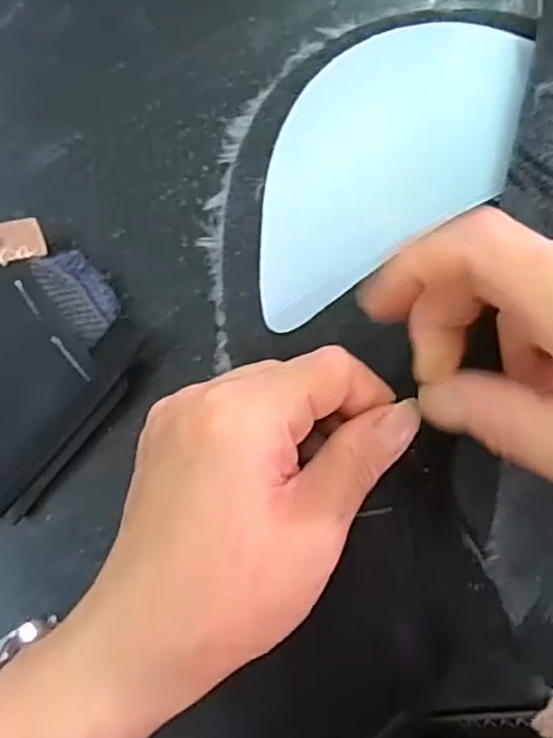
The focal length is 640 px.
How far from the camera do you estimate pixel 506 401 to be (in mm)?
168

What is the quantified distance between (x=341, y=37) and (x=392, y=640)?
217 millimetres

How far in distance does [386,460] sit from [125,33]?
199 mm

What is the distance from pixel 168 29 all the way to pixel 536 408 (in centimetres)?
20.6

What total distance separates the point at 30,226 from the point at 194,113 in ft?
0.252

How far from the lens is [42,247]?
0.243 metres

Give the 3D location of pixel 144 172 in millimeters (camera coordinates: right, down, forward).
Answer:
(-52, -78, 252)

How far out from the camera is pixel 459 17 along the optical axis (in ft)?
0.731

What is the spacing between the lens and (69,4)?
25.8 centimetres

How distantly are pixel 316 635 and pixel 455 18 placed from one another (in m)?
0.223

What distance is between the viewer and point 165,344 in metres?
0.248

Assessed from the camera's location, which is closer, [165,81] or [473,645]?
[473,645]

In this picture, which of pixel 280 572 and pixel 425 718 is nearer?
pixel 280 572

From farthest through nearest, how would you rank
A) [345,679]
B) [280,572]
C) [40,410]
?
1. [40,410]
2. [345,679]
3. [280,572]

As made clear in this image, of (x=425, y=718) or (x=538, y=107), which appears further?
(x=425, y=718)

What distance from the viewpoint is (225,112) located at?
24.9 centimetres

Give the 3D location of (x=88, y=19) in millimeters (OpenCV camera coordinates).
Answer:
(-77, -144, 258)

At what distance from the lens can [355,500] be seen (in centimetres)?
18.7

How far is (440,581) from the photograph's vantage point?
0.736ft

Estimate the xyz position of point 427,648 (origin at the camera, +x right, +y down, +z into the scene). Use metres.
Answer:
(0.052, 0.096, 0.223)

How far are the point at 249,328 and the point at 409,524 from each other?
0.089 m

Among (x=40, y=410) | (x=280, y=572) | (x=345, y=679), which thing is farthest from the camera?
(x=40, y=410)

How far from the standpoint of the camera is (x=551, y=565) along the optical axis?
195 millimetres
